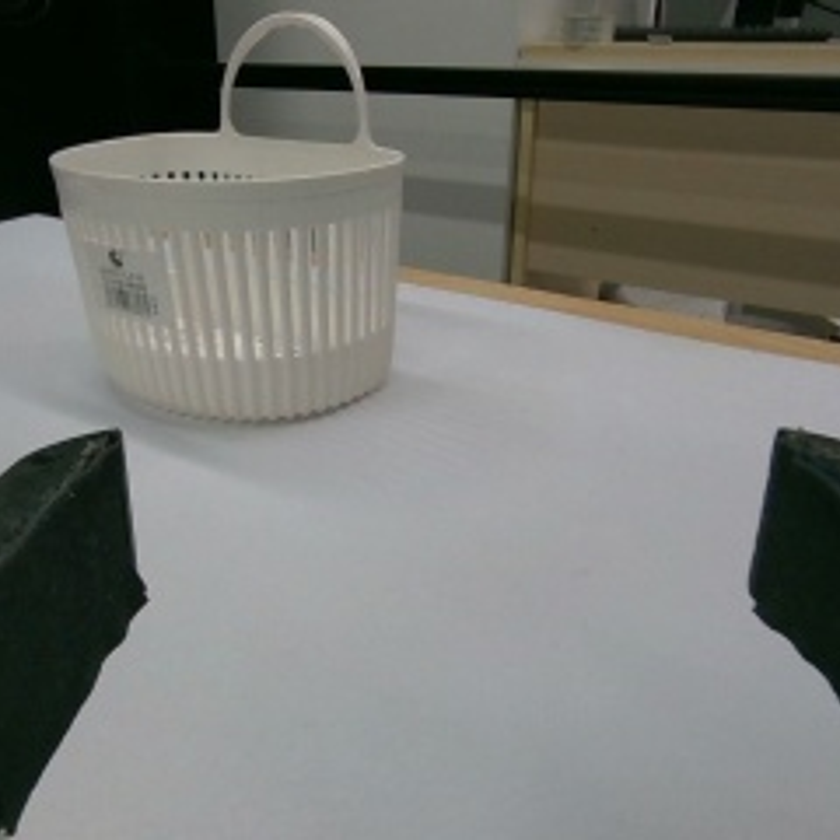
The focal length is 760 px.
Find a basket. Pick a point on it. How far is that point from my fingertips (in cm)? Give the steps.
Where the fingertips would meet: at (436, 463), depth ≈ 11.2 cm
Basket: at (232, 225), depth ≈ 28.0 cm
Ahead = object depth - fingertip depth = 28.0 - 11.2 = 16.8 cm
Right of the fingertips ≈ -6.2 cm
Down from the fingertips ≈ -7.8 cm
Distance = sqrt(ahead^2 + right^2 + down^2) = sqrt(16.8^2 + (-6.2)^2 + (-7.8)^2) = 19.5 cm
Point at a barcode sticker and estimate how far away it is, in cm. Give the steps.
Position in the image: (134, 271)
Edge pixels: (134, 253), (134, 316)
Apparent size = 316 - 253 = 63 px
True size ≈ 2.6 cm
Distance from the camera = focal length * true size / apparent size = 760 * 2.6 / 63 = 31.4 cm
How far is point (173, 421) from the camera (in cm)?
32.8
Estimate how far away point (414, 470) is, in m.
0.289
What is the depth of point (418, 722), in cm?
18.4
